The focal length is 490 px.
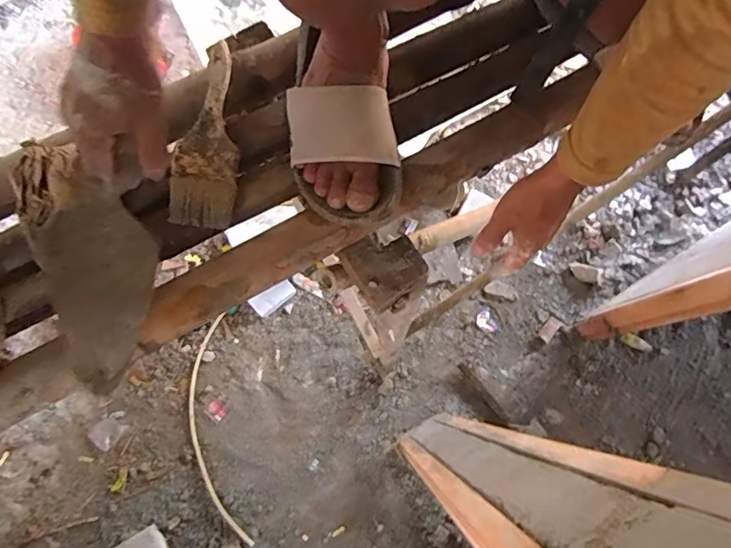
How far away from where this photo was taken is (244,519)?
196.2 cm

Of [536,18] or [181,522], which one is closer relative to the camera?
[536,18]

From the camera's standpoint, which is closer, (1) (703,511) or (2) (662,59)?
(2) (662,59)

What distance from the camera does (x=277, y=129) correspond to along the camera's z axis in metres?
0.531

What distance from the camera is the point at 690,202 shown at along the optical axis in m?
2.357

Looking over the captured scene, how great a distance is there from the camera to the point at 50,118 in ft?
7.520

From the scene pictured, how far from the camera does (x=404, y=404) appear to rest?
83.97 inches

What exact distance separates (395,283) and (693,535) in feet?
1.175

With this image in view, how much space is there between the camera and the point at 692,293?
1.419 meters

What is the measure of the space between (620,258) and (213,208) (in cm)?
221.9

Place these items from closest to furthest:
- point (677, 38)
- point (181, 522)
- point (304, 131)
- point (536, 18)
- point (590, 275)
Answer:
point (677, 38) → point (304, 131) → point (536, 18) → point (181, 522) → point (590, 275)

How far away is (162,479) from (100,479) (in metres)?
0.242

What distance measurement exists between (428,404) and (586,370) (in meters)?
0.722

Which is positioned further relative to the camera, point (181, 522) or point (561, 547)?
point (181, 522)

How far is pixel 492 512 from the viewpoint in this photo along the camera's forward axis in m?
0.727

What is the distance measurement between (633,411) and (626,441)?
0.134 meters

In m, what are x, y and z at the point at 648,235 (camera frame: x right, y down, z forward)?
(1.370, -0.188, 2.306)

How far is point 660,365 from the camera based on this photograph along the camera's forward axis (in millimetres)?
2177

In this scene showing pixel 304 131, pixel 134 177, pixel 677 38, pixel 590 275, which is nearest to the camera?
pixel 677 38

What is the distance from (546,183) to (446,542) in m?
1.944

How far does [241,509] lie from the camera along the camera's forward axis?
1.973 metres

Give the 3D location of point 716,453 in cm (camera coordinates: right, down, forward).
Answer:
(152.1, 77.6, 205.3)

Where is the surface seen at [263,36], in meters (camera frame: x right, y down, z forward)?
(-0.122, -0.286, 0.595)
